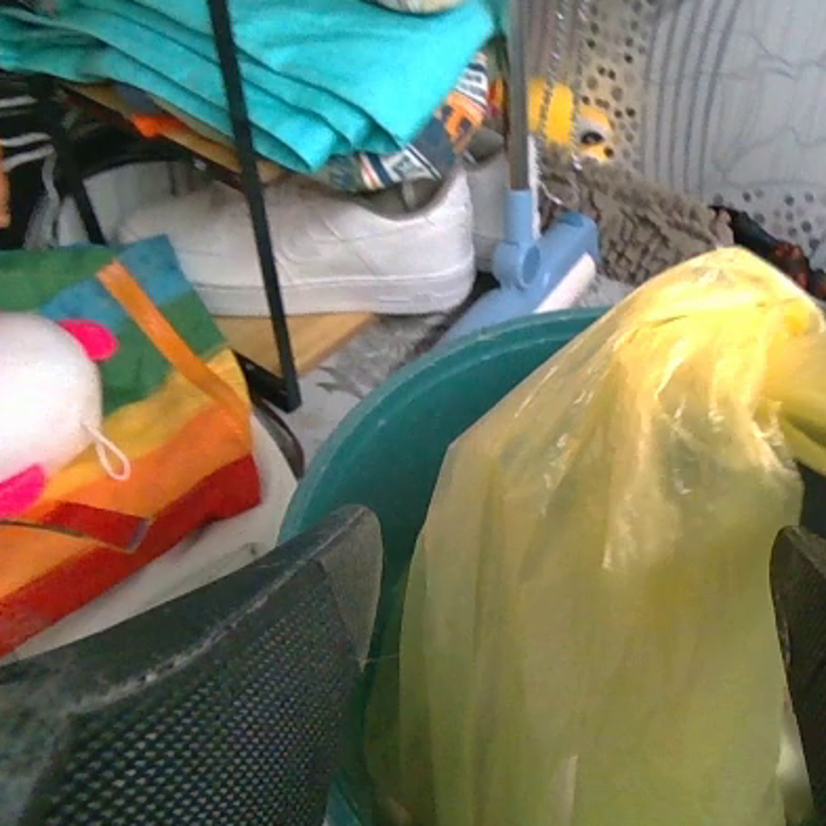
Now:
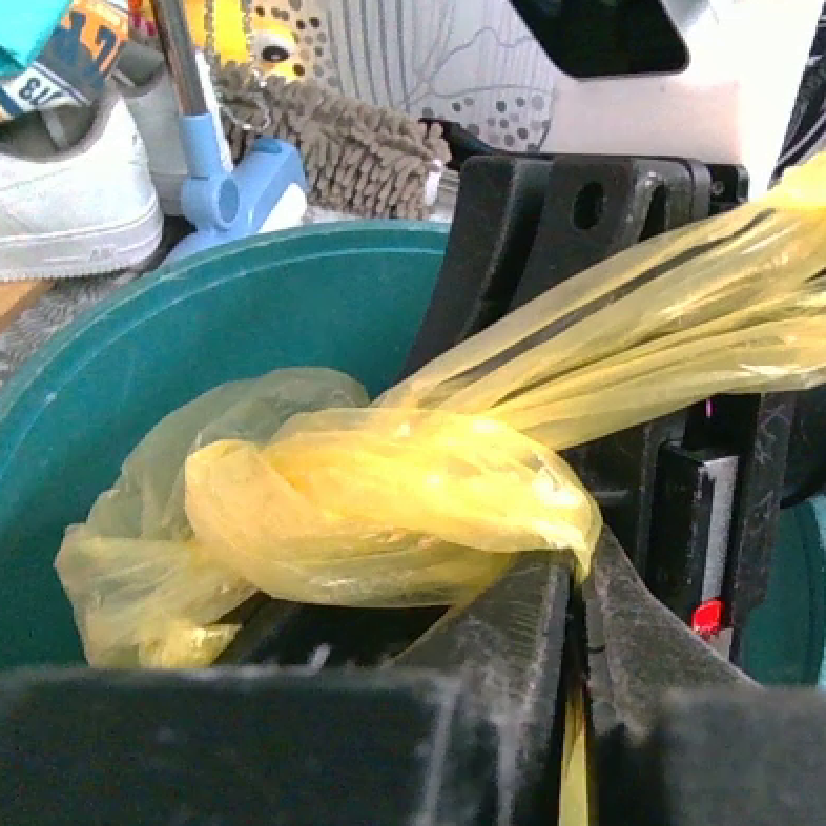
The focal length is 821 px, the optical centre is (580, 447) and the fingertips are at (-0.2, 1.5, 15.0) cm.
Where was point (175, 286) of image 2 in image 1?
[488, 345]
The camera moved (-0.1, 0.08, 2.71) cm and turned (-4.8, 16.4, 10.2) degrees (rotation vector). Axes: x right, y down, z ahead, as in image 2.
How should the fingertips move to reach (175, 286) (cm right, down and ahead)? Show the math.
Same point in image 1: (488, 345)
Lens distortion: small, but the point shifts too little to triangulate reliably
Depth by eye ≈ 23.1 cm
Right of the camera = (x − centre x) × depth ÷ focal length = (175 − 580) × 23.1 ÷ 821 = -11.4 cm
Down from the camera = (y − centre y) × depth ÷ focal length = (286 − 447) × 23.1 ÷ 821 = -4.5 cm
From the fingertips = (right, down, depth) − fingertips = (-11.4, -4.5, 23.1) − (-0.2, 1.5, 15.0) = (-11.2, -6.0, 8.1) cm
Would closing now pinch that exact spot? no
